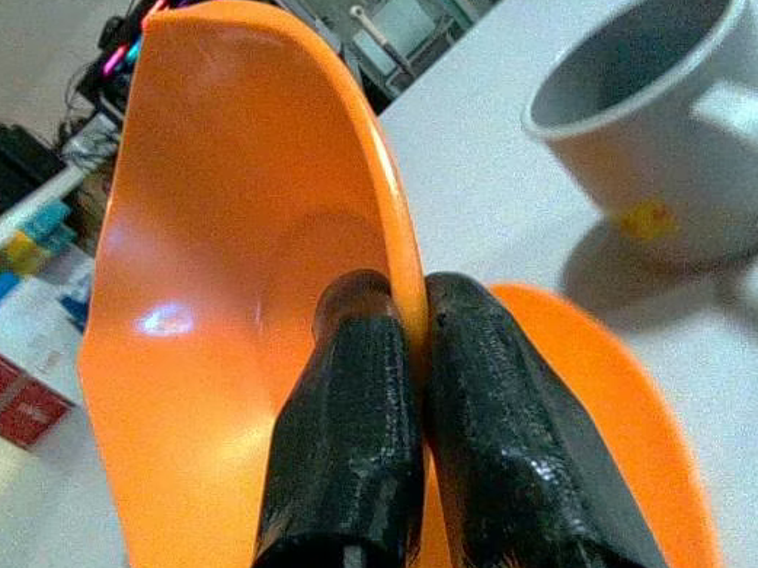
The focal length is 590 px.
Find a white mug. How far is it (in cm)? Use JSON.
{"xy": [668, 130], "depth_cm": 18.0}
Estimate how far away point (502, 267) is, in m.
0.301
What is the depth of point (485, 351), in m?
0.069
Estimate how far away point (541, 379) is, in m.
0.066
